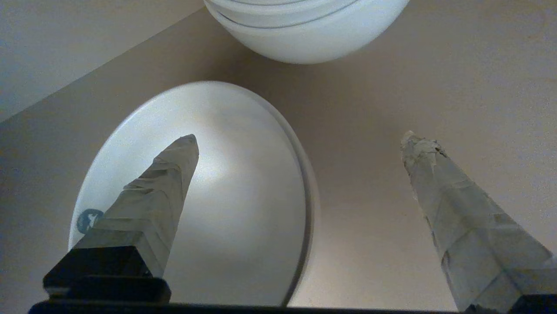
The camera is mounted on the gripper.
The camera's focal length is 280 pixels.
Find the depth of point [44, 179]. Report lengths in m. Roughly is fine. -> 0.25 m.
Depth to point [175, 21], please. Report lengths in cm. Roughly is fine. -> 24 cm.
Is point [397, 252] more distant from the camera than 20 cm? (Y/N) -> N.
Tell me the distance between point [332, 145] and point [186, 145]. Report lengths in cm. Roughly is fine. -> 8 cm.
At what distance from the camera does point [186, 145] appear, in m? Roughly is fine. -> 0.11 m.
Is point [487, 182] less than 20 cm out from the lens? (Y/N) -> Y.
